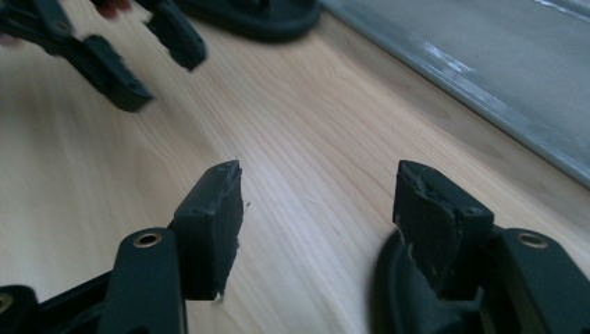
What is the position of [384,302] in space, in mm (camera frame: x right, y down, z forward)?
(45, 67, 149)

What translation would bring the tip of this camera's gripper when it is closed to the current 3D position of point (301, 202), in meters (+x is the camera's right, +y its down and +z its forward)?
(-0.004, 0.017, 0.084)

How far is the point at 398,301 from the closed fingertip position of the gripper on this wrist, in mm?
78

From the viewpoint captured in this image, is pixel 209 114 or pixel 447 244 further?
pixel 209 114

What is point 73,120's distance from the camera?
23.0 cm

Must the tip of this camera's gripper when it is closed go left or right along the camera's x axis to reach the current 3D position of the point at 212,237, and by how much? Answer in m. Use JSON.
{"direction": "left", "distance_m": 0.028}

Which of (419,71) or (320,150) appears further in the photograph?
(419,71)

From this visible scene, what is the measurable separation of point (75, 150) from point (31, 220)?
5.4 centimetres

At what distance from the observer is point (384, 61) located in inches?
11.45

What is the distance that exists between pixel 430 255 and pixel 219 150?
6.65 inches

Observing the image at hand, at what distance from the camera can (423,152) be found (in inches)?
8.89

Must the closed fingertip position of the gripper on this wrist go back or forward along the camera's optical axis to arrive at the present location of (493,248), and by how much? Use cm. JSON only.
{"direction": "back", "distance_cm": 4.5}

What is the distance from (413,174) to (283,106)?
0.174 metres

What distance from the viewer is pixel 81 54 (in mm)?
146

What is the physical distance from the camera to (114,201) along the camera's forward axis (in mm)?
191

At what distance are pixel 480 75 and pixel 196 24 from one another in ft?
0.934

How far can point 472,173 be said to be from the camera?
21.6 centimetres

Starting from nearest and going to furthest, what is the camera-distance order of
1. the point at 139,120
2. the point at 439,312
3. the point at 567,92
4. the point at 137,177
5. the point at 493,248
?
the point at 493,248
the point at 439,312
the point at 137,177
the point at 139,120
the point at 567,92

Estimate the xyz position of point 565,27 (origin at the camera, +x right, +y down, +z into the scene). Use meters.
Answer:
(0.305, -0.157, 0.339)

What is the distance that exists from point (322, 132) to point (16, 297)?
0.646ft

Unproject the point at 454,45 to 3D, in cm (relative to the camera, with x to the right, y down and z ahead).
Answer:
(16.3, -12.4, 30.6)

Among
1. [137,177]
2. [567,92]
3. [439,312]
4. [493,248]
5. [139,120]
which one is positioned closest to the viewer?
[493,248]

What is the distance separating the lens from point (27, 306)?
56mm

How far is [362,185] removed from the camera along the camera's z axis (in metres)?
0.206

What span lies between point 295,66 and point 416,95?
0.112m

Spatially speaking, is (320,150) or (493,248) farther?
(320,150)

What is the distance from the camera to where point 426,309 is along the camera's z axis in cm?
14.3
